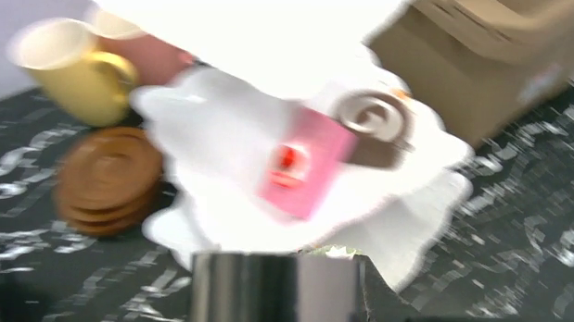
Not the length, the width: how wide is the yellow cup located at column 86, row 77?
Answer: 8.2 cm
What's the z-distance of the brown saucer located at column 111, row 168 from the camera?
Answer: 43.1 cm
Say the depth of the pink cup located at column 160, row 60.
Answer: 47.2 cm
